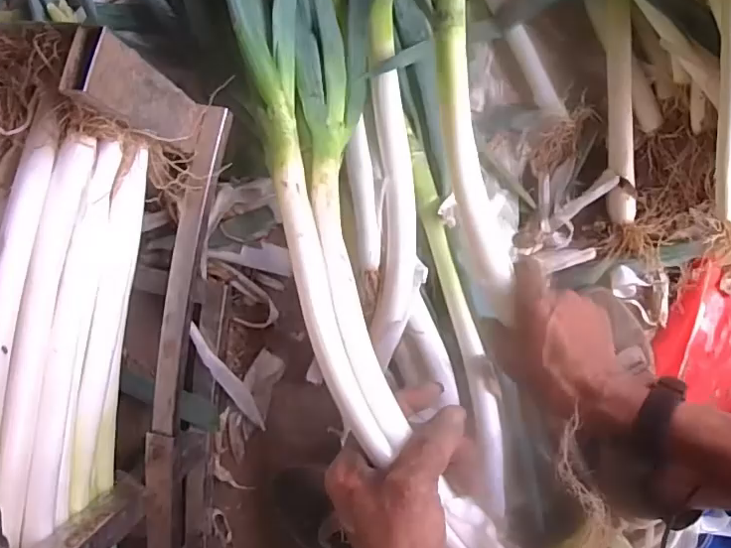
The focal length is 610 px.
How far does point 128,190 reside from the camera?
43.2 centimetres

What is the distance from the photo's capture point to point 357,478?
1.086 feet

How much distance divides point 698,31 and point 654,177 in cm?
17.0

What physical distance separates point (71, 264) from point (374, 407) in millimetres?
230

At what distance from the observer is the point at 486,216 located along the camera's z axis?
0.474m

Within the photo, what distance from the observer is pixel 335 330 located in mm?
369

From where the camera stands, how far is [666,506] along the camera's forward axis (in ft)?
1.685

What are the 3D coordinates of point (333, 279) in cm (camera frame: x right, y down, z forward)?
(-2.0, 0.4, 39.2)

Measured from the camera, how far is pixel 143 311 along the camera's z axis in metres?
0.669

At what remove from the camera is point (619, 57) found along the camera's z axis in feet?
1.906

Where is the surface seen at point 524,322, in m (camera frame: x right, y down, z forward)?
(0.115, 0.035, 0.434)

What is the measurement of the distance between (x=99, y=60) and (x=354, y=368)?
0.234 metres

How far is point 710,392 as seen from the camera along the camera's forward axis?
23.80 inches

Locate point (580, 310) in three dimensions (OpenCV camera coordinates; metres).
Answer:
(0.157, 0.027, 0.429)

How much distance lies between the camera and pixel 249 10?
1.749 feet
